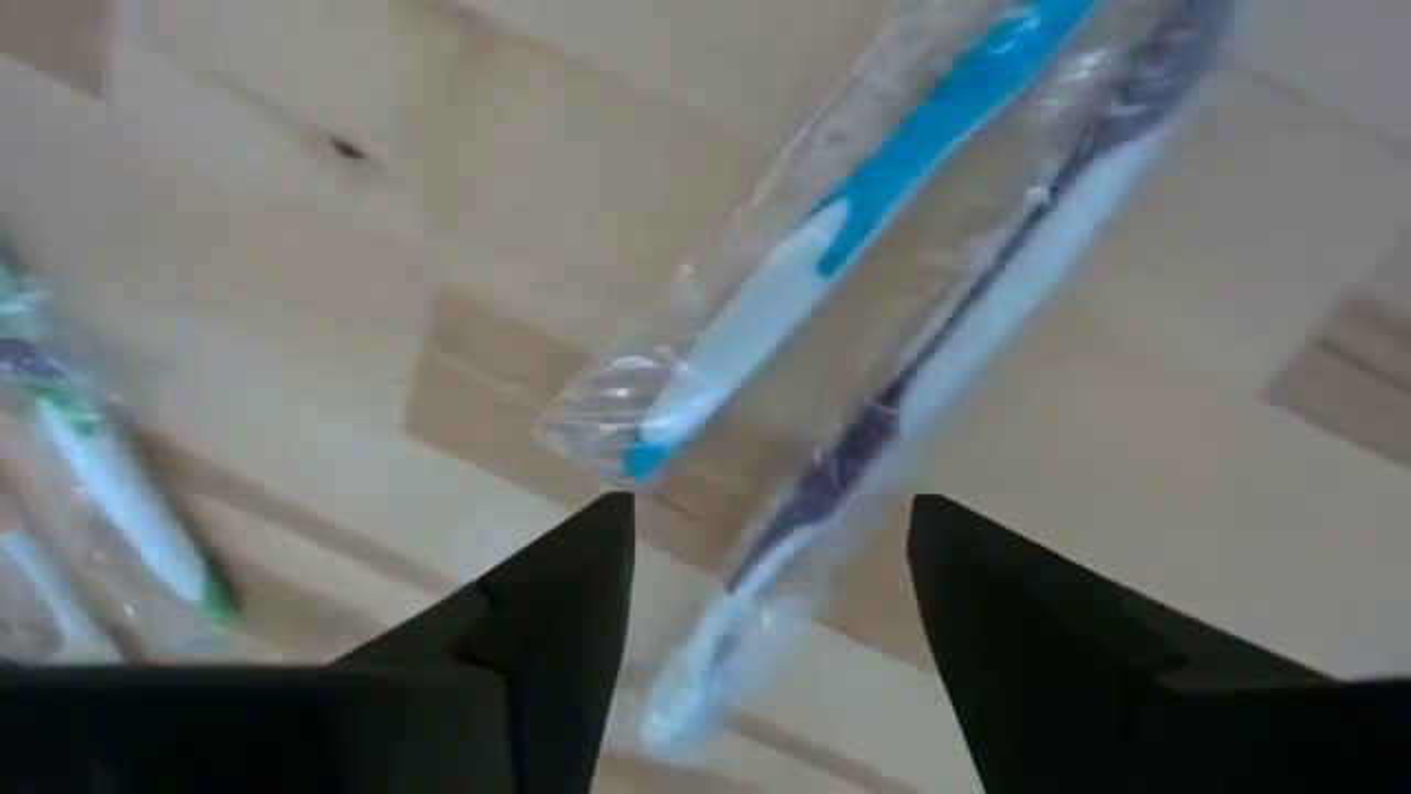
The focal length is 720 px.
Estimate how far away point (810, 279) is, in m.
0.13
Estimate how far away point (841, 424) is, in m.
0.15
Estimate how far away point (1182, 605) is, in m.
0.15
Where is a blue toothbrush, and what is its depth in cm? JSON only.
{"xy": [1002, 65], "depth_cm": 11.5}
